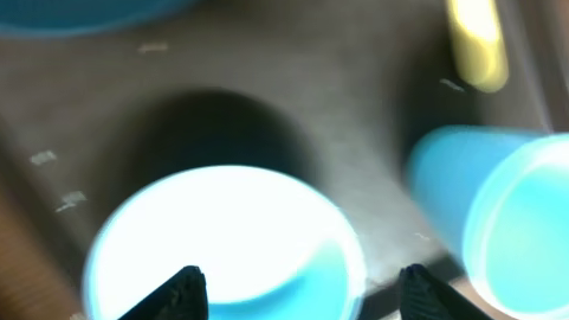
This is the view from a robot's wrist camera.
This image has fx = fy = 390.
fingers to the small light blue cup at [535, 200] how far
148 mm

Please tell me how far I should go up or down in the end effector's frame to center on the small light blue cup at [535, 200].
down 33 mm

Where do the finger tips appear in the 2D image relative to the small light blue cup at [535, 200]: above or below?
below

